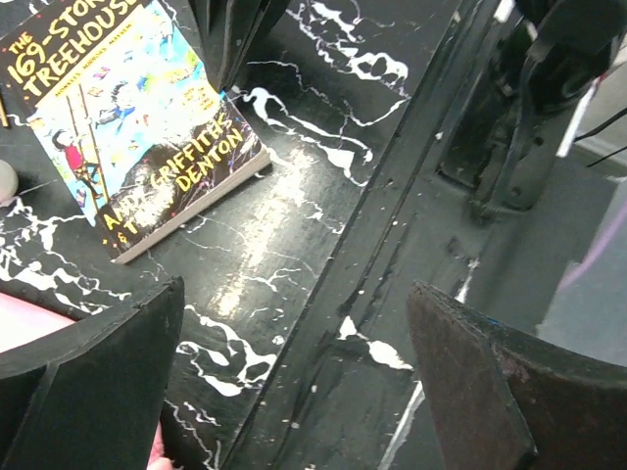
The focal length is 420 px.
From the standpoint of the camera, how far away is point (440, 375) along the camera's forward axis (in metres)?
0.115

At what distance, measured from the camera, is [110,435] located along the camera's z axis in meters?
0.092

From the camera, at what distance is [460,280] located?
29.1 cm

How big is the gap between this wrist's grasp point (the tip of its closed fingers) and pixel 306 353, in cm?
15.1

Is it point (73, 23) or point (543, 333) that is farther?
point (73, 23)

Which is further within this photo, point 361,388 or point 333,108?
point 333,108

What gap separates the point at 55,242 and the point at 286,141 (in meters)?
0.185

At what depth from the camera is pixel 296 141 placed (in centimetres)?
31.1

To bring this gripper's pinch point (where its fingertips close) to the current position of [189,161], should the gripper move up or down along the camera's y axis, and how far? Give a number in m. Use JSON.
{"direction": "up", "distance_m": 0.070}

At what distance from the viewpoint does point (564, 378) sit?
0.064 metres

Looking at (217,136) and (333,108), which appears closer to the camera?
(217,136)

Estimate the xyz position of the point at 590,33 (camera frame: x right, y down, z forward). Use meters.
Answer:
(0.134, -0.097, 0.208)

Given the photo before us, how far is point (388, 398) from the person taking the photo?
0.279m

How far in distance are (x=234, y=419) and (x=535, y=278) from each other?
223mm

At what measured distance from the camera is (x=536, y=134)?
0.990 ft

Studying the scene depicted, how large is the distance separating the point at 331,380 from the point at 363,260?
0.084 metres

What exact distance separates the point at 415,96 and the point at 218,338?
22.4 cm

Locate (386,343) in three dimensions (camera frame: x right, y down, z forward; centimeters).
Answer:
(4.9, 7.3, 28.6)

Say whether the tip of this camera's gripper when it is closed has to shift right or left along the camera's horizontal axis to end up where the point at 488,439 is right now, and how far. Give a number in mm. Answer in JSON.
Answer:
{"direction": "right", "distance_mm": 43}

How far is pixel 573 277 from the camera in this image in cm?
28.9

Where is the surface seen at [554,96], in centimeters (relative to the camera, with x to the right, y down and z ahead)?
(15.5, -8.9, 27.6)

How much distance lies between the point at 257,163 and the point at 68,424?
0.766 ft

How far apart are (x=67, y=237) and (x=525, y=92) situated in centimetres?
32.9

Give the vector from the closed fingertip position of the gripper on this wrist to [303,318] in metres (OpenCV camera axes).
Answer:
(0.000, 0.038, 0.141)

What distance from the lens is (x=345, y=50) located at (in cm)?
32.3
